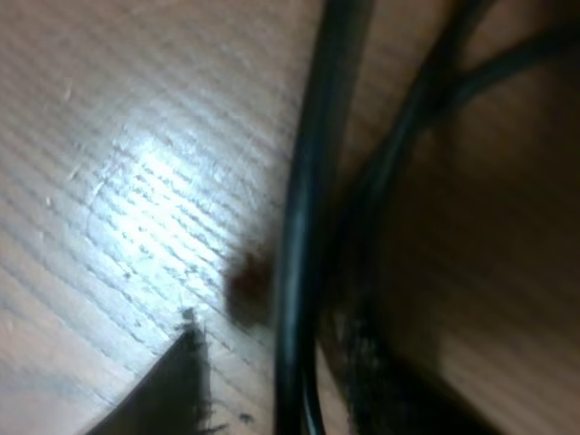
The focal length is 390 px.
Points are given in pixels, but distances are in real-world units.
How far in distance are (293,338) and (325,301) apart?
0.041 feet

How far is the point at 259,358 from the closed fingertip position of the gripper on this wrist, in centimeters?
1.6

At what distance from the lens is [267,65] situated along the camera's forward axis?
8.4cm

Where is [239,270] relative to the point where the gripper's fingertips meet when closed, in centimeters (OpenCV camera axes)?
(-0.6, -2.1, 0.6)

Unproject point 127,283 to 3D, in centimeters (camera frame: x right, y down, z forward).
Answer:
(-4.5, 1.8, 10.6)

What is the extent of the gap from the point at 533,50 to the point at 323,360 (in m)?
0.085

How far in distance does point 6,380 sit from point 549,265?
0.162 metres

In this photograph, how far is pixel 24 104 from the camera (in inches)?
3.63

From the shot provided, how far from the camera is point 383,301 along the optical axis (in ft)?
0.328

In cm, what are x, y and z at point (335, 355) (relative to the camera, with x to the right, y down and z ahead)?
(1.2, 3.7, 10.7)

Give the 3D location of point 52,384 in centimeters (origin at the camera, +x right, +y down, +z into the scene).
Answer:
(-7.7, 5.5, 12.2)

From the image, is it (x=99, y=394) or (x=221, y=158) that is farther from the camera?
(x=99, y=394)

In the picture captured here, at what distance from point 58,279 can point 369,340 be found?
87 mm

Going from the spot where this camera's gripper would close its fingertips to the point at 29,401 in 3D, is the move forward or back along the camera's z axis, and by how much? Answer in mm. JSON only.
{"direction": "forward", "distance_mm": 31}

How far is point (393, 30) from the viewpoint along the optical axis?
8.0 cm

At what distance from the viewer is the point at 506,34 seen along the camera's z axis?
3.10 inches

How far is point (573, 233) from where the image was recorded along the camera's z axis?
90 millimetres

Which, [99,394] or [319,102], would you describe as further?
[99,394]

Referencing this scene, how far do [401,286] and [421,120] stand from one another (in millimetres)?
40

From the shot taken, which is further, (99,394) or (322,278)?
(99,394)

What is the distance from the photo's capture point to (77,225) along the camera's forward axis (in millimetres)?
102

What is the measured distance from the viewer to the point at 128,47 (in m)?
0.086

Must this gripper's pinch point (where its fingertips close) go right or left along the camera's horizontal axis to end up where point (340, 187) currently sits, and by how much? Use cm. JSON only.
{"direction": "right", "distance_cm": 1.8}

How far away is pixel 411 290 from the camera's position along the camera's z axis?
0.098 m

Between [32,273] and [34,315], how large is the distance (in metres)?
0.015
